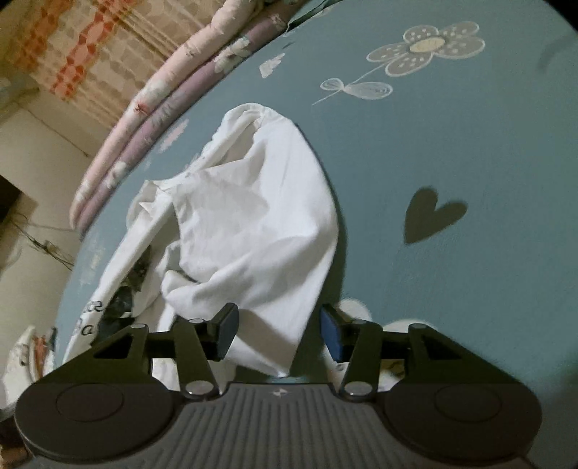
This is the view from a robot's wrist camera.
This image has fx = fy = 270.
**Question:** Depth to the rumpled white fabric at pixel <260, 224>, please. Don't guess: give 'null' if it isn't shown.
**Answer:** around 190 mm

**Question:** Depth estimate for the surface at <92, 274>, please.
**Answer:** around 647 mm

